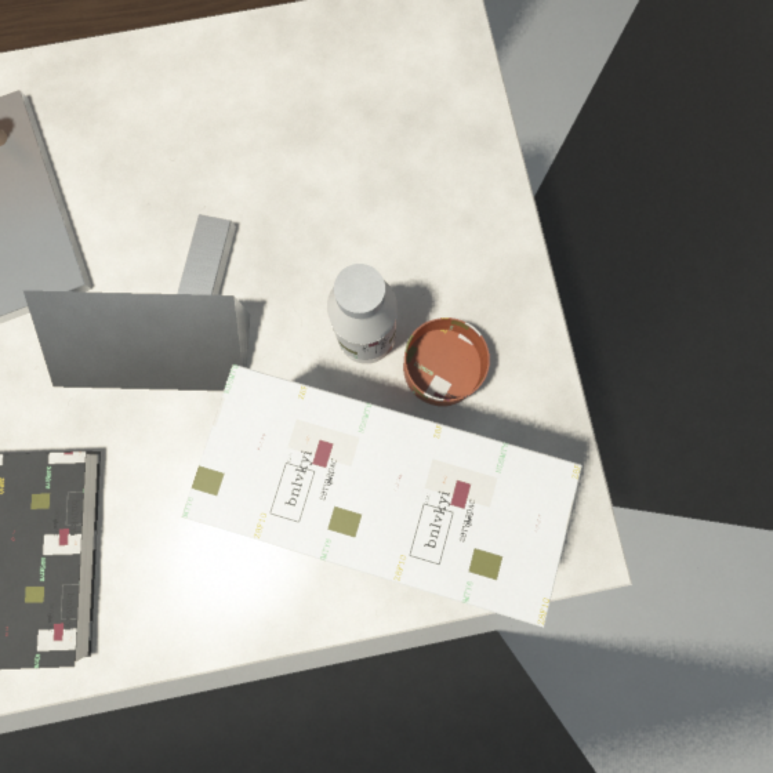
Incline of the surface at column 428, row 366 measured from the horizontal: 0 degrees
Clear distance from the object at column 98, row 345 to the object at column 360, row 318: 69 mm
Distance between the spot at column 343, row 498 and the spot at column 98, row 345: 236 mm
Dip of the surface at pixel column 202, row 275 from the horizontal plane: 0 degrees
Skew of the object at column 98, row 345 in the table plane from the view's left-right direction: 1 degree
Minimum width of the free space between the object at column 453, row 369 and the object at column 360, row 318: 11 mm
